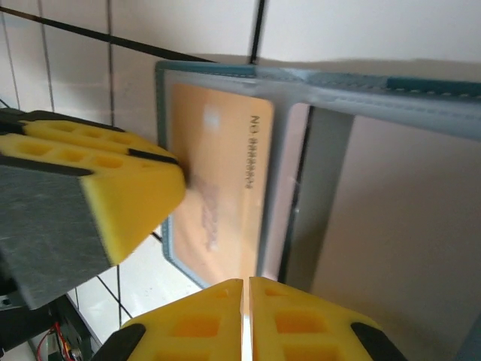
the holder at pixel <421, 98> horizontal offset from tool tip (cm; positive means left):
-4
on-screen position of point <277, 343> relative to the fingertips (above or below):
below
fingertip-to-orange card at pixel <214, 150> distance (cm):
5
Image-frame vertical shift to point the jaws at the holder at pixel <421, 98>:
up
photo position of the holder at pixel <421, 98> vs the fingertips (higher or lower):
higher
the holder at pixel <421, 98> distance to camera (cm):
7
